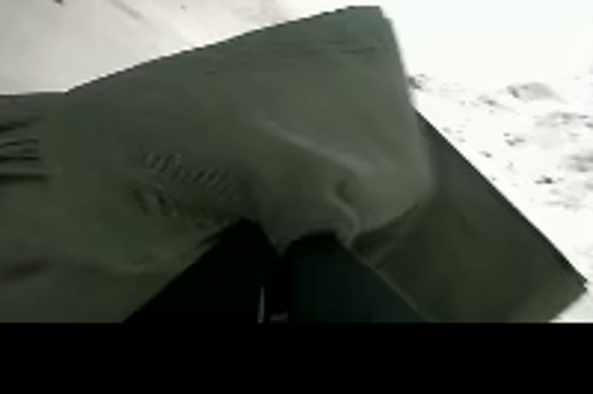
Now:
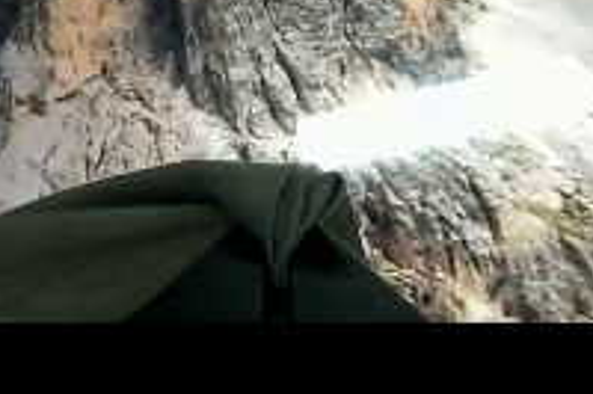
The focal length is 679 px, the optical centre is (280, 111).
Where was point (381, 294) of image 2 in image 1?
on the gripper
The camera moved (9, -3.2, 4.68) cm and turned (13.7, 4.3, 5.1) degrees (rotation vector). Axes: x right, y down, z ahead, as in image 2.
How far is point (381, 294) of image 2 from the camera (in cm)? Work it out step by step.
Same point in image 1: it moves with the camera, so can't triangulate
Depth ≈ 13.3 cm
